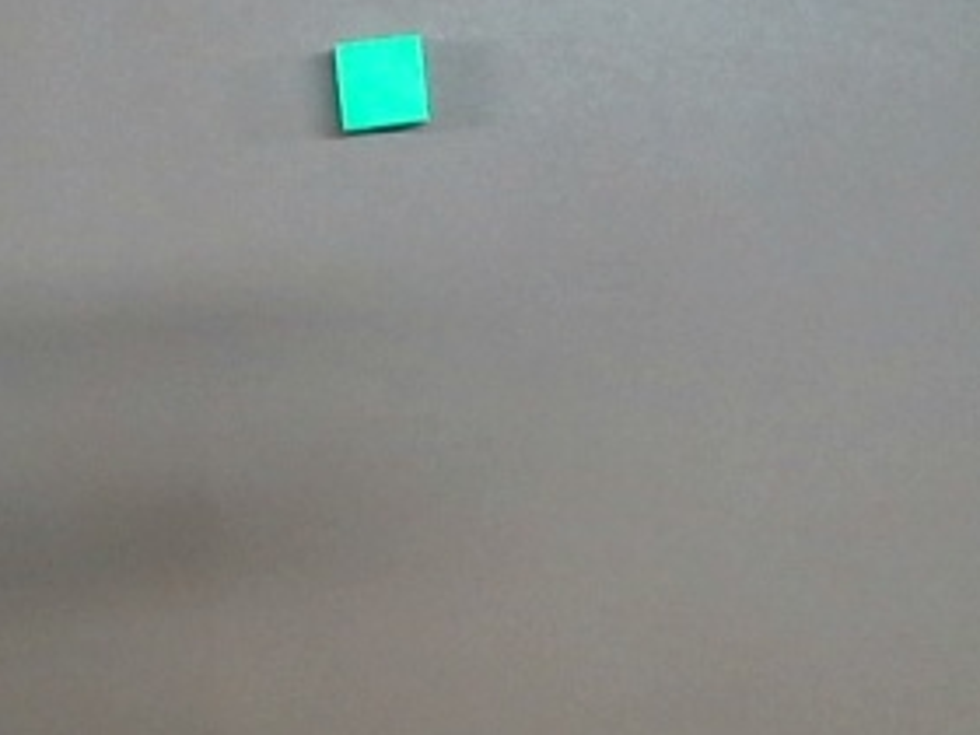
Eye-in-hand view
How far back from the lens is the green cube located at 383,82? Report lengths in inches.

21.4

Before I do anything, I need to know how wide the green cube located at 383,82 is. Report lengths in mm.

37

